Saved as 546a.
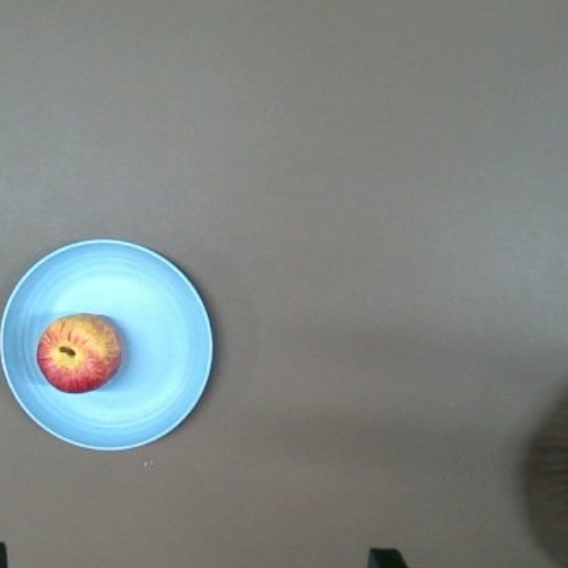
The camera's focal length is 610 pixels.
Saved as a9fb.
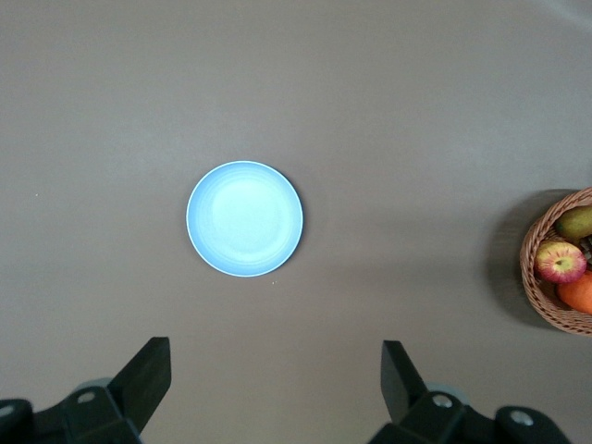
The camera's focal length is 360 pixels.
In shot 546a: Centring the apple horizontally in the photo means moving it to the right.
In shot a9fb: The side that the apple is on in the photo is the right.
